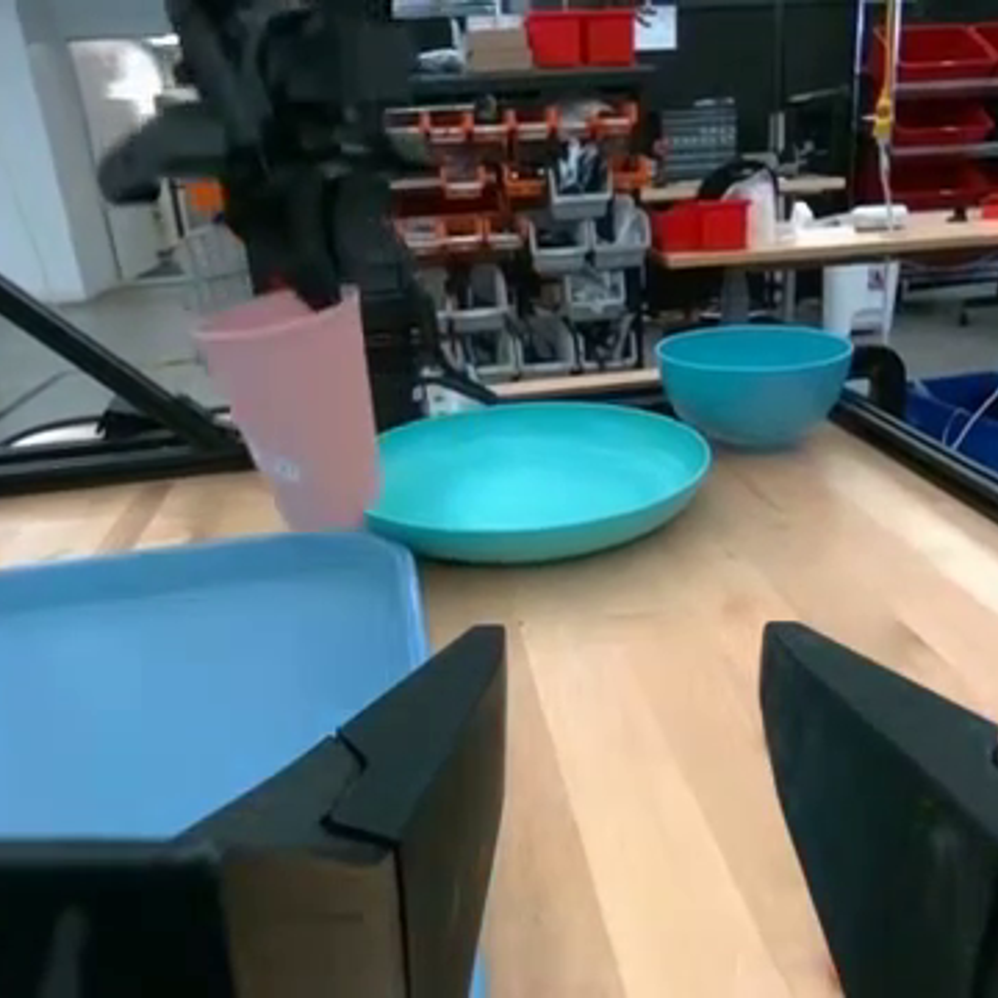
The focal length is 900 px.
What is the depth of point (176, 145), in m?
0.384
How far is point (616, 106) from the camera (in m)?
2.237
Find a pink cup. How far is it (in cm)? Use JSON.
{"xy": [298, 408], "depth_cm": 43.6}
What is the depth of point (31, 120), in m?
4.641
